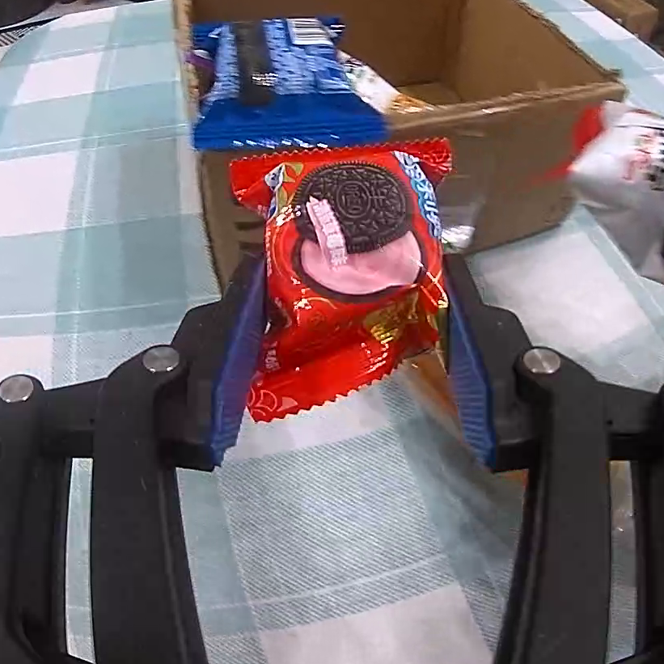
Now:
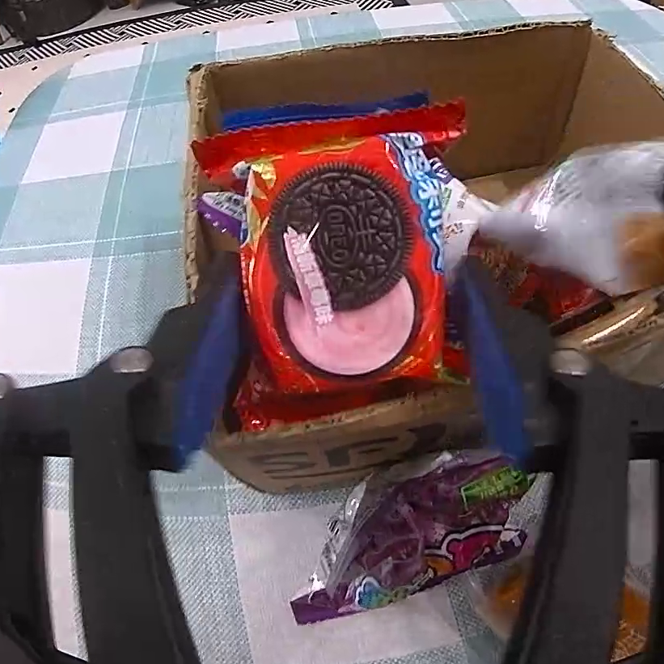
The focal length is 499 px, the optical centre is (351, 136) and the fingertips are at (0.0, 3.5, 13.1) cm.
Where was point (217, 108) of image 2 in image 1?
[193, 19]
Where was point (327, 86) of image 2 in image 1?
[277, 6]
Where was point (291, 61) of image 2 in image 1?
out of view
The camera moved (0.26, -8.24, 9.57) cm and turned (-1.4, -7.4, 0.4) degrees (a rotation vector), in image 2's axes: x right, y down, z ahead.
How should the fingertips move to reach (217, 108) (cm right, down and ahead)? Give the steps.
Match in image 1: (193, 19)
Lens distortion: too large to triangulate
Depth ≈ 24.8 cm
Right of the camera ≈ -6.9 cm
Down from the camera ≈ -1.4 cm
Offset = (right, down, depth) − fingertips = (-6.9, -1.4, 24.8) − (0.0, 3.5, 13.1) = (-6.9, -4.9, 11.7) cm
Between the fingers? no
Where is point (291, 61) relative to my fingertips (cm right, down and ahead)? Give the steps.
Match in image 1: out of view, so can't triangulate
Depth ≈ 25.0 cm
Right of the camera = (x − centre x) × depth / focal length = (291 − 351) × 25.0 / 499 = -3.0 cm
Down from the camera = (y − centre y) × depth / focal length = (61 − 136) × 25.0 / 499 = -3.8 cm
Offset = (right, down, depth) − fingertips = (-3.0, -3.8, 25.0) − (0.0, 3.5, 13.1) = (-3.0, -7.3, 11.9) cm
Between the fingers? no
